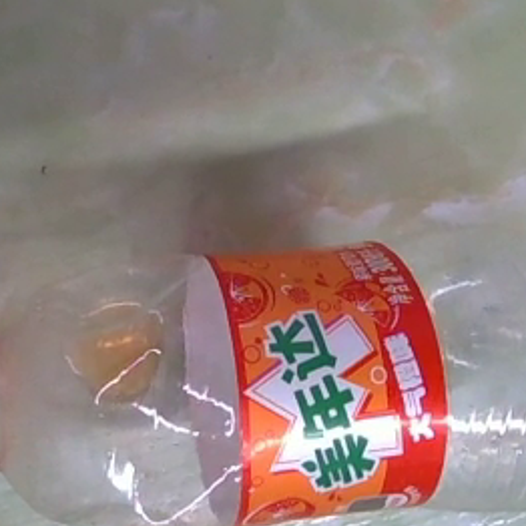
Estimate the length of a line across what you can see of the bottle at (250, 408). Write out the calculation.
Actual size ≈ 5.3 cm
Edge pixels: (237, 257), (261, 525)
Size in pixels = √((261 - 237)² + (525 - 257)²) = 269 px
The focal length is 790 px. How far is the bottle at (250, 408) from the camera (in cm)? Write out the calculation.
Distance from the camera = focal length · actual size / size in pixels = 790 · 5.3 / 269 = 15.6 cm
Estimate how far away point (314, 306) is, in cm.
15.5
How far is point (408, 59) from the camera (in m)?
0.21
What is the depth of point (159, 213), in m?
0.20
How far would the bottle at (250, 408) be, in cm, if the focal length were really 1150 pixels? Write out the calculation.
Distance from the camera = focal length · actual size / size in pixels = 1150 · 5.3 / 269 = 22.7 cm
